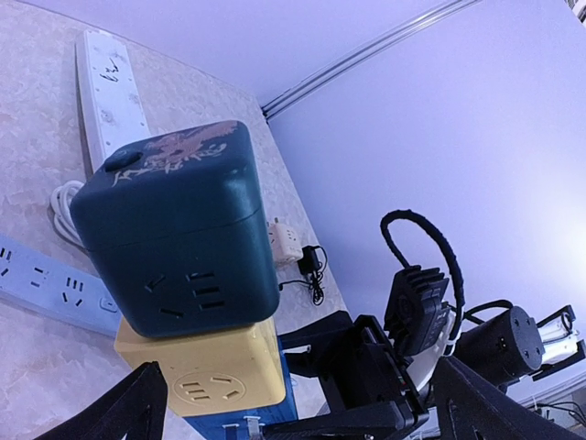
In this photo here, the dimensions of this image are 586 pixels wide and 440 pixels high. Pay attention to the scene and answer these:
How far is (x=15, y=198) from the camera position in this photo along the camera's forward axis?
0.728ft

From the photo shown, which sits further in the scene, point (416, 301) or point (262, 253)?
point (416, 301)

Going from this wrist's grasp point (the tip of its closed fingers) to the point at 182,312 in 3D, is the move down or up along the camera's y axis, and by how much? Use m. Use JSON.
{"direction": "up", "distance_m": 0.021}

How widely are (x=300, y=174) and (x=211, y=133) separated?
31.20 inches

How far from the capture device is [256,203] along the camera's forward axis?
0.09 meters

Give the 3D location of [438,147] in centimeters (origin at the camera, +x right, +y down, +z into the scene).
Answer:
(35.0, -17.8, 72.0)

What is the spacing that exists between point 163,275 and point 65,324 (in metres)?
0.22

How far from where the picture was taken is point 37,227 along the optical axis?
0.772 feet

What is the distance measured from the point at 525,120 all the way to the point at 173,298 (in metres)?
0.83

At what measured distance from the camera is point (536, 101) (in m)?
0.60

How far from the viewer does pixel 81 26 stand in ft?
1.19

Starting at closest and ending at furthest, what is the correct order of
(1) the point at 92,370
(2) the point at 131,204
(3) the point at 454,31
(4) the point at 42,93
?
(2) the point at 131,204 → (1) the point at 92,370 → (4) the point at 42,93 → (3) the point at 454,31

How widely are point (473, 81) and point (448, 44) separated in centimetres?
12.2

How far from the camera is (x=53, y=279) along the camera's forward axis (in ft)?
0.69

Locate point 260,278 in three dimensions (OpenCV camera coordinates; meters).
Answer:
(-0.010, 0.018, 0.098)

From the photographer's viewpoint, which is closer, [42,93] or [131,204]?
[131,204]

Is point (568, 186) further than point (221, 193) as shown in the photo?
Yes

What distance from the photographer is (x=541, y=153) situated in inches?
23.66

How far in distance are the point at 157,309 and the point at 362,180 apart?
756 millimetres

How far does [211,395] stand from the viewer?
0.12 meters

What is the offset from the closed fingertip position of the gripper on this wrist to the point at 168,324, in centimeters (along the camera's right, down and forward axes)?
(-4.5, -1.5, 0.8)

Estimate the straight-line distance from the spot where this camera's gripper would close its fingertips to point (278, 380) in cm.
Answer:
3.9

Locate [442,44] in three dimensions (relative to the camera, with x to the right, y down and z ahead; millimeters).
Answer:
(388, -459, 697)

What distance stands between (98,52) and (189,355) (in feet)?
1.37

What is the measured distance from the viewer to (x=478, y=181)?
678mm

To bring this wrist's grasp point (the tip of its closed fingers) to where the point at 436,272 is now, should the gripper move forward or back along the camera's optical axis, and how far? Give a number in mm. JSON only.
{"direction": "forward", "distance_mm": 79}

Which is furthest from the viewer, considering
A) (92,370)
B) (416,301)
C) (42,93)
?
(42,93)
